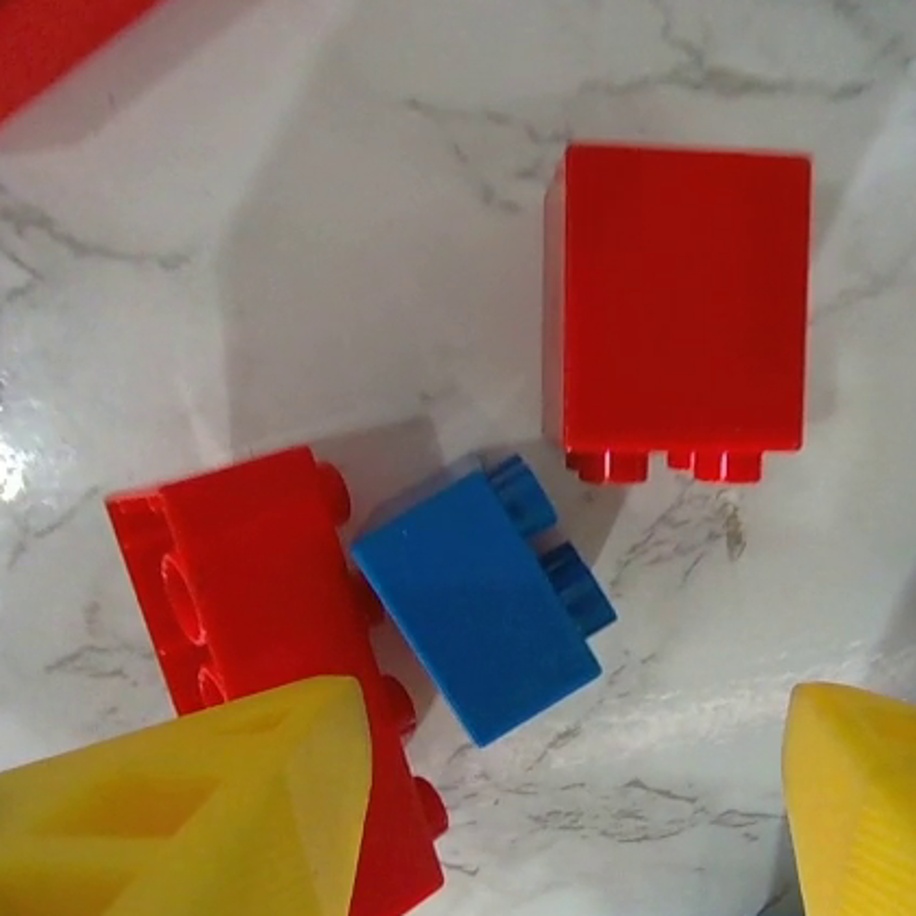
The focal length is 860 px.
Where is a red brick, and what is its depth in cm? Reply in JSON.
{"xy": [257, 614], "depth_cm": 10.3}
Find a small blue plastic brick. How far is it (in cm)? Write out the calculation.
Position in the image: (479, 614)
Edges: (426, 488), (556, 700)
Span in pixels = √((556 - 426)² + (700 - 488)²) = 249 px
True span ≈ 3.2 cm
Depth = focal length · true span / span in pixels = 860 · 3.2 / 249 = 11.1 cm
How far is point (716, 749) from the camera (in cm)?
14.7
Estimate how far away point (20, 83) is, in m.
0.116
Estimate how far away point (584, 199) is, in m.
0.105
